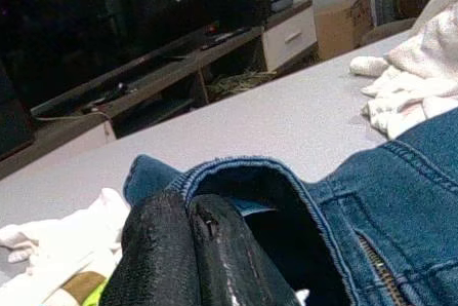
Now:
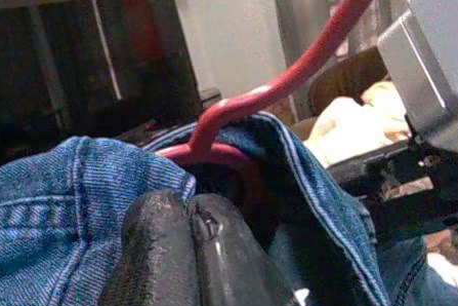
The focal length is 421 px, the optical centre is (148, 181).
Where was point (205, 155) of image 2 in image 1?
moved
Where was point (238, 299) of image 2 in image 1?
on the gripper
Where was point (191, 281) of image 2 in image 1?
on the gripper
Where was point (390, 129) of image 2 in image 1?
out of view
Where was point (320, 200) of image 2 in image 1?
moved
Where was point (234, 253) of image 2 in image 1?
on the gripper
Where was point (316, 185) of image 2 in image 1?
moved
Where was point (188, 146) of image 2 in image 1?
moved
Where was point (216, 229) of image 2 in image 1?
on the gripper
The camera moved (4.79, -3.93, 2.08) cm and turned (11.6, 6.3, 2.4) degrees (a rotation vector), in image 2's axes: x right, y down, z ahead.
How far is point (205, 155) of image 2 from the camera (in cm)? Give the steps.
In image 1: it moved, so can't triangulate
Depth ~ 11.6 cm
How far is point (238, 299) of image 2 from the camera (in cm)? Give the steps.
In image 1: it moves with the camera, so can't triangulate
Depth ~ 6.0 cm
